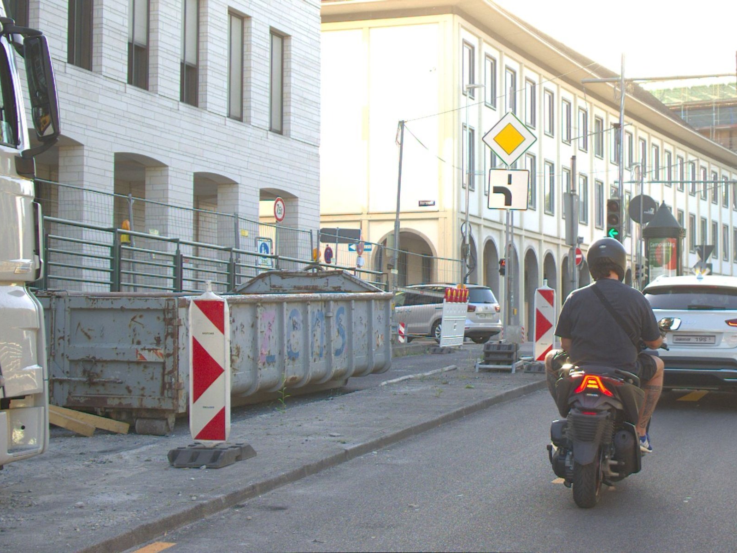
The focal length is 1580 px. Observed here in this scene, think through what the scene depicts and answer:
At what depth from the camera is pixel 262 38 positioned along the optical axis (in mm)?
38135

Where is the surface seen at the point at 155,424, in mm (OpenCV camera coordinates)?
(-1985, 1371, 14719)

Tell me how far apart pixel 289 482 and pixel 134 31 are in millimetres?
22550

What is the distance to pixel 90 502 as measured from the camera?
376 inches

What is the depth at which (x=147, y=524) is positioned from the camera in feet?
28.5

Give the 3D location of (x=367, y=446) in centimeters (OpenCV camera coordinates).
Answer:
(0, 136, 1270)

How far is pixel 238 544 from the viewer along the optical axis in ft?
28.4

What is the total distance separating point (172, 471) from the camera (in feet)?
36.5

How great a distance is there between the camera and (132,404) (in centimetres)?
1474

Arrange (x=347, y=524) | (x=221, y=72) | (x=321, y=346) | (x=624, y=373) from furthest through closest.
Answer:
(x=221, y=72)
(x=321, y=346)
(x=624, y=373)
(x=347, y=524)

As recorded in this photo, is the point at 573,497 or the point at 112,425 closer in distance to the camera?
the point at 573,497

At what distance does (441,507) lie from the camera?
1006cm

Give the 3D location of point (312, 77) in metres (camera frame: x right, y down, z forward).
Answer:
(-1.43, -5.09, 40.71)

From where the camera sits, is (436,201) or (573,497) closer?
(573,497)

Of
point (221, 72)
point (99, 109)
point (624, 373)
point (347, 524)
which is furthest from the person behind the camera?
point (221, 72)

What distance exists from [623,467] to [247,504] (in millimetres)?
2341

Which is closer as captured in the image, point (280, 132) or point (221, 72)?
point (221, 72)

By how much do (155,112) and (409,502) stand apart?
23.4 meters

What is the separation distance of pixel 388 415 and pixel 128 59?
58.9 feet

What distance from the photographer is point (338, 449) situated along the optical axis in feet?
40.7

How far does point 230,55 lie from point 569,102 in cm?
3138

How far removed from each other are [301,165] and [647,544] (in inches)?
1243

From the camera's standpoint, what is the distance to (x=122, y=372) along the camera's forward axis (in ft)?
48.5
